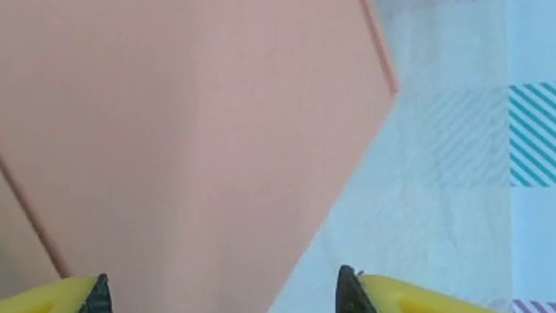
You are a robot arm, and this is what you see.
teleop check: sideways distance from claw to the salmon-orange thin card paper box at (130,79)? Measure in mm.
19 millimetres to the left, more or less.
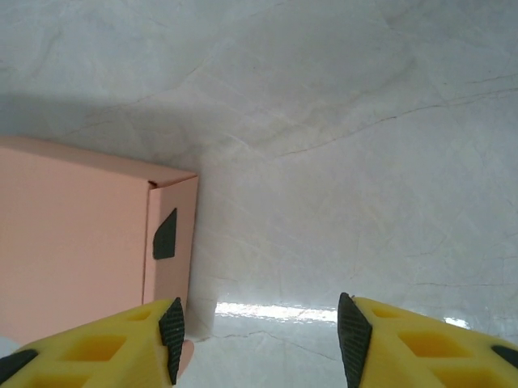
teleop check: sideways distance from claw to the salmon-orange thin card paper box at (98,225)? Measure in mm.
88 millimetres to the left, more or less.
